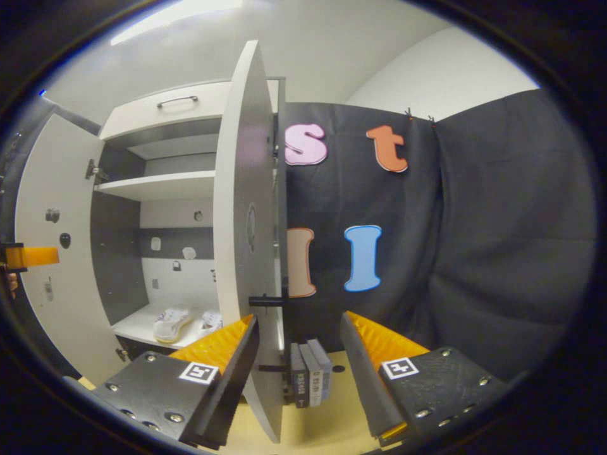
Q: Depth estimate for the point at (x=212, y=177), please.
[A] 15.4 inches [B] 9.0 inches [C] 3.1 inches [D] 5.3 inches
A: A
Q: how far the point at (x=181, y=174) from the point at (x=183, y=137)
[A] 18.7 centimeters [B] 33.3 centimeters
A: A
